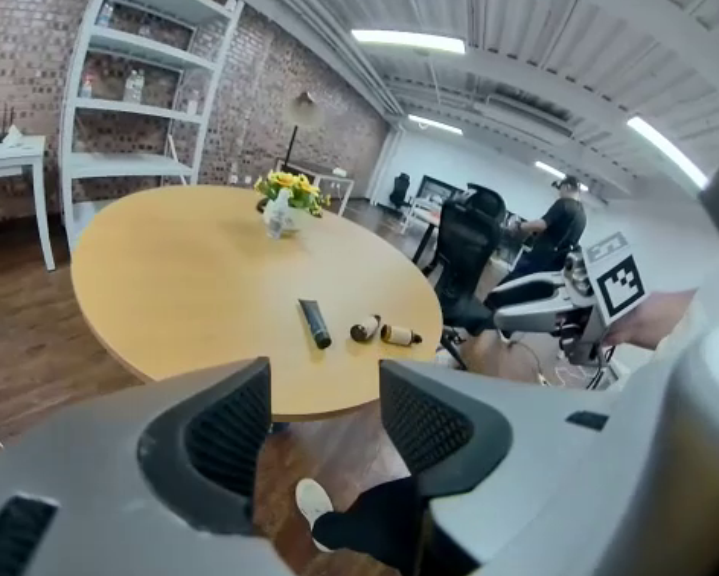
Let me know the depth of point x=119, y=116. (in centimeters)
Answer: 89.6 cm.
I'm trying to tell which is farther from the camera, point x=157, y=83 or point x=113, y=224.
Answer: Point x=157, y=83.
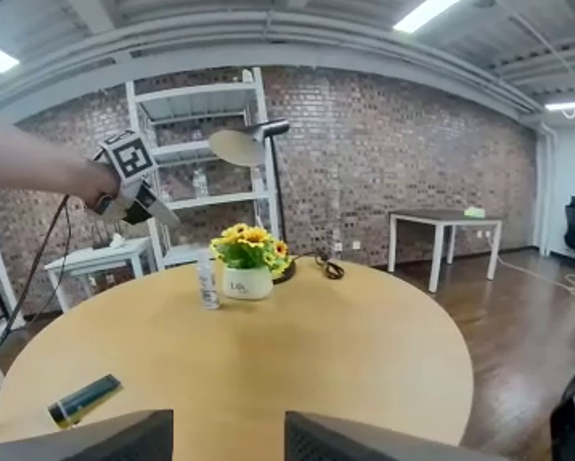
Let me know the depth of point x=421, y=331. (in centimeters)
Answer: 40.3 cm.
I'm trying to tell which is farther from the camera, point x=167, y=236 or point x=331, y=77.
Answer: Point x=331, y=77.
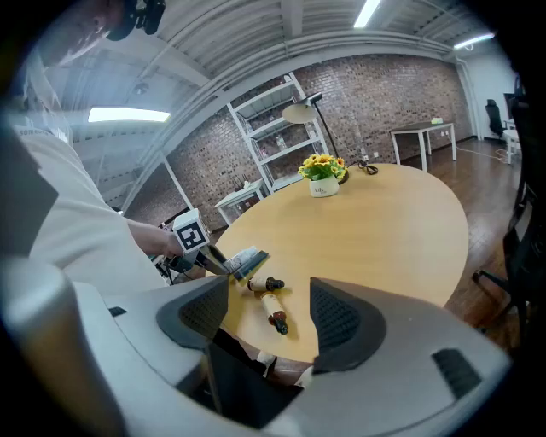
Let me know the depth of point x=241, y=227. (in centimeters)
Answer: 66.3 cm.
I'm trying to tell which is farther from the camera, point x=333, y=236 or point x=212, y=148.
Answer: Point x=212, y=148.
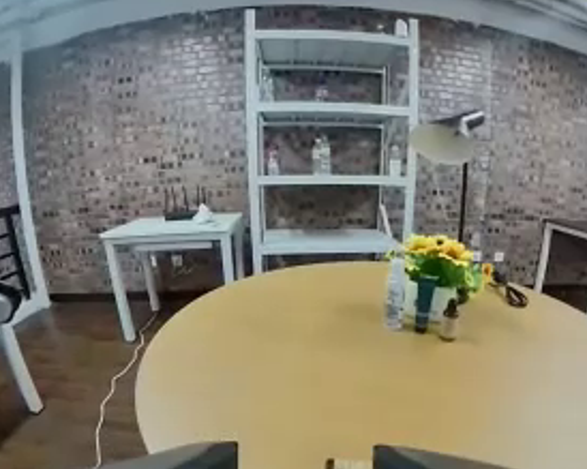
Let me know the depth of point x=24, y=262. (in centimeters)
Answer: 261.2 cm.
